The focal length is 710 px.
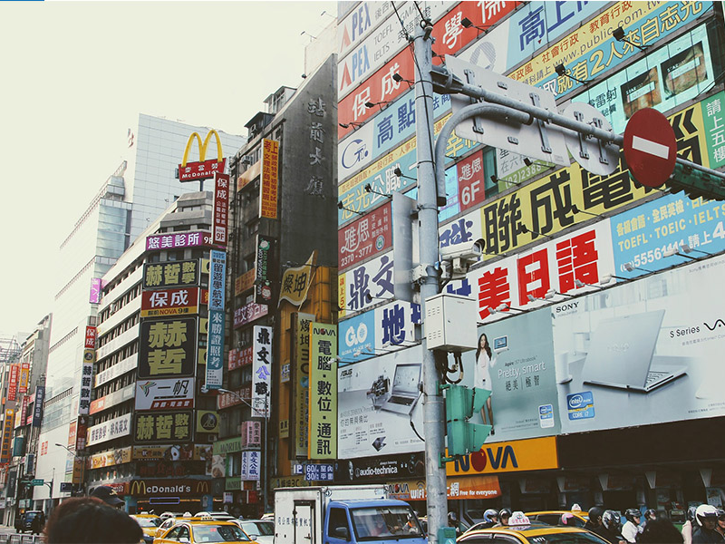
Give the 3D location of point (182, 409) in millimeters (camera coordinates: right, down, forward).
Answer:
(-14433, 11012, 57168)

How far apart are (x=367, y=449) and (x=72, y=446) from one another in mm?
54553

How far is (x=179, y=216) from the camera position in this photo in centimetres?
6485

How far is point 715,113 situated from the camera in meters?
19.3

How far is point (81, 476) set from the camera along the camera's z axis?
72.3 meters

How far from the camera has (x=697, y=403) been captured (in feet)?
60.2

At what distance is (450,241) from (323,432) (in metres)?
12.7

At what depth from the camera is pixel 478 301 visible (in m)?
26.3

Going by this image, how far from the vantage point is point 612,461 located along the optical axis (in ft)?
66.3

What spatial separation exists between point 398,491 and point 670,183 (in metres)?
23.9

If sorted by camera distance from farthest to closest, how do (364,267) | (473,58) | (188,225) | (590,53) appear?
(188,225), (364,267), (473,58), (590,53)

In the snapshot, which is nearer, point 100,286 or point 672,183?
point 672,183

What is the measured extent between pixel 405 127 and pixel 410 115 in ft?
1.95

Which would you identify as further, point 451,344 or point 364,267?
point 364,267

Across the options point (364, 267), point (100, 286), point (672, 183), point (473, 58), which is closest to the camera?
point (672, 183)

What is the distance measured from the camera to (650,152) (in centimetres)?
860

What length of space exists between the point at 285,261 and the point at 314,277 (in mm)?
5495

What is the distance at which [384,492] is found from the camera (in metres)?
16.2

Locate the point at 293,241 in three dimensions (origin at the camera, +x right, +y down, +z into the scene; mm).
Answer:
(-4540, -1987, 46650)

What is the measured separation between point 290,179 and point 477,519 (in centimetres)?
2787

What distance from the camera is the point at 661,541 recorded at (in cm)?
526

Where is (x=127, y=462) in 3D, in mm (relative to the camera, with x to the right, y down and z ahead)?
(-19290, 15643, 58443)

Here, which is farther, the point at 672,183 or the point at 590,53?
the point at 590,53
